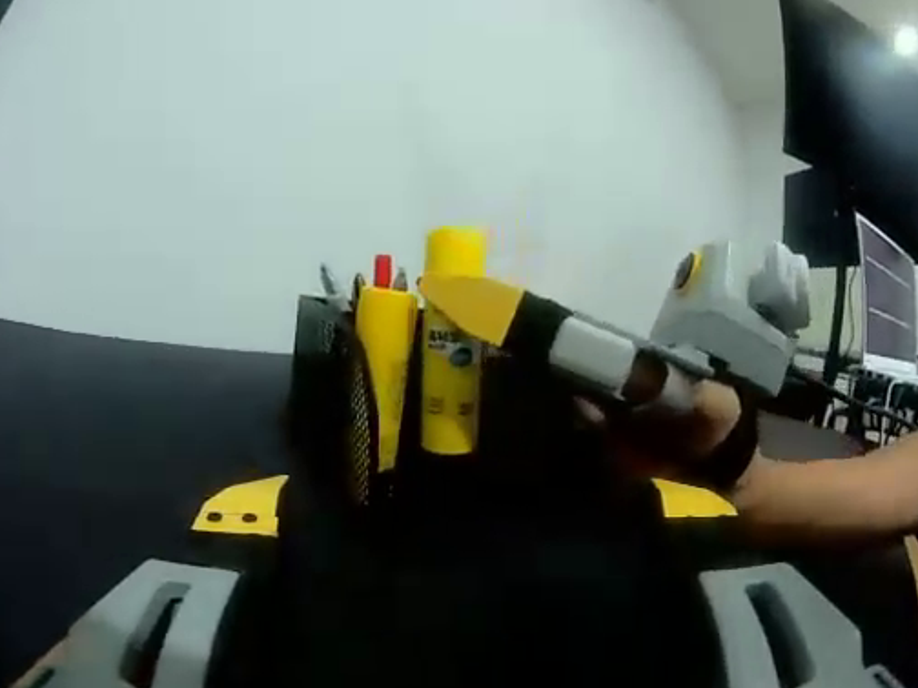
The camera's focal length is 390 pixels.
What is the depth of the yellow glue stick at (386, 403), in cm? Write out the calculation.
Physical size ≈ 8.8 cm
Edge pixels: (386, 288), (386, 470)
Size in pixels = 470 - 288 = 182 px
Depth = focal length * physical size / size in pixels = 390 * 8.8 / 182 = 18.9 cm
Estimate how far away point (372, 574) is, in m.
0.128
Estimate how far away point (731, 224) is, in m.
1.632
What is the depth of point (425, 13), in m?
0.563
